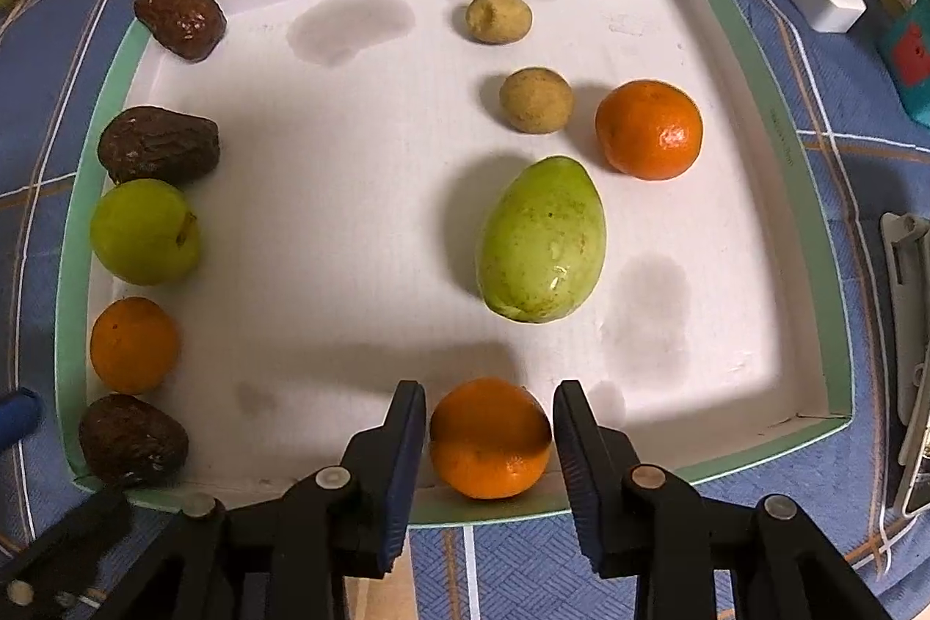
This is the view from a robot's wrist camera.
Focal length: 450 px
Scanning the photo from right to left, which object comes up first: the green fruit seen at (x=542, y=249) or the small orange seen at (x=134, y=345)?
the green fruit
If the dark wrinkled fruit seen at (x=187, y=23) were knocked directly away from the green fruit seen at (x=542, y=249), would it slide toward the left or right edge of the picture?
left
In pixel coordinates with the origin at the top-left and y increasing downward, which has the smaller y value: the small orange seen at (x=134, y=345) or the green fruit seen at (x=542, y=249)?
the green fruit
